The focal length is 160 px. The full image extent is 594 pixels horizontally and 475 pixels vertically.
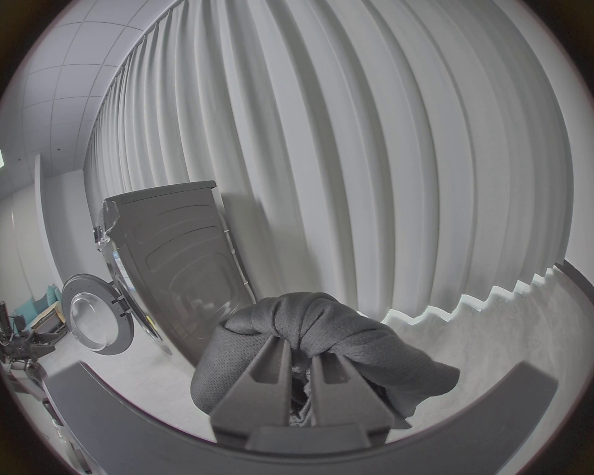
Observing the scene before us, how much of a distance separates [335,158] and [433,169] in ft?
1.26

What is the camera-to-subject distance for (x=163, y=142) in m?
0.72

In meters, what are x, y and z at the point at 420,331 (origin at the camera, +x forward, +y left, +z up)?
(0.585, -0.591, -0.456)

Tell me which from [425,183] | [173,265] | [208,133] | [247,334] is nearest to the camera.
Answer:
[247,334]

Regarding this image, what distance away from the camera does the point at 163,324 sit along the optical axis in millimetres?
329

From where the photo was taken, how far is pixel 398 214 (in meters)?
0.58

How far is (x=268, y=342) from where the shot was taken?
7.1 cm

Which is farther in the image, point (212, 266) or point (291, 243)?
point (291, 243)

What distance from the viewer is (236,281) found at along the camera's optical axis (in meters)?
0.65

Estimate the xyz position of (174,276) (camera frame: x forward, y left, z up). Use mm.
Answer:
(396, 361, -117)

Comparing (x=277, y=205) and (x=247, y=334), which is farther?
(x=277, y=205)

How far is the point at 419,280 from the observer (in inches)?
23.19

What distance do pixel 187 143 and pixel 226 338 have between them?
985 millimetres

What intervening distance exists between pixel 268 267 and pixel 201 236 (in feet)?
1.32

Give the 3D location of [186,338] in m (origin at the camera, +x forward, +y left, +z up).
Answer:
(0.381, 0.342, -0.313)

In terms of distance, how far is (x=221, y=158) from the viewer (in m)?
0.66

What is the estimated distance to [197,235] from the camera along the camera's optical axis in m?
0.49

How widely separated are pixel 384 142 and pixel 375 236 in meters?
0.37

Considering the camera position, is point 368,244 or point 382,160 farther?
point 368,244

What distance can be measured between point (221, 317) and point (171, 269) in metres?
0.26

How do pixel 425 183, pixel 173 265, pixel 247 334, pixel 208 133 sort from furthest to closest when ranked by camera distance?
pixel 208 133
pixel 425 183
pixel 173 265
pixel 247 334

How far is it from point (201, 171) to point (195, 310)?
68.6 cm

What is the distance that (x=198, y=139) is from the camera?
2.283 feet
